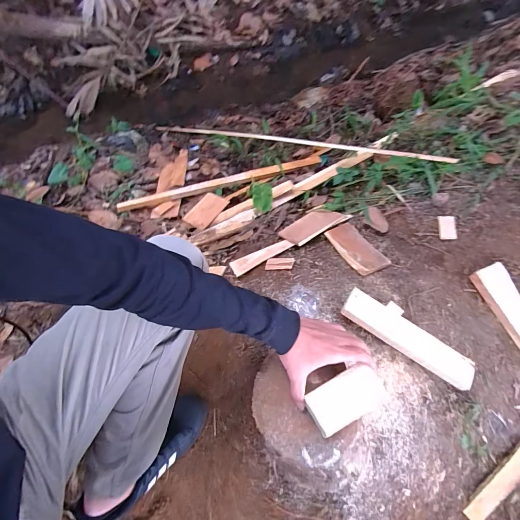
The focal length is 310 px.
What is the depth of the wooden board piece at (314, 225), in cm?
94.4
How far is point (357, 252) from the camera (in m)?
0.83
